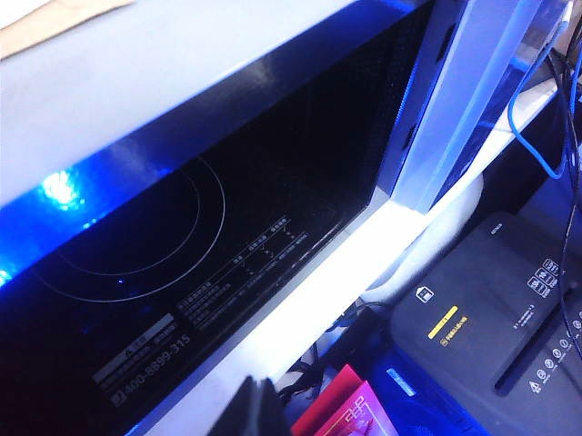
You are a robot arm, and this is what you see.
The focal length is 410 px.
> Which sits further from the lens, the dark cavity floor at [183, 236] or the black machine at [482, 337]?
black machine
> From this vantage point, how far off is point [130, 163] (inches)? Just the number.
4.2
> Judging by depth only, is point [483, 45] nearer to the viewer than point [146, 130]? Reply YES or NO.
NO
> If you measured straight from the black machine at [482, 337] to the dark cavity floor at [183, 236] with a ruler, what would you get (inches)? Just the number.
18.4
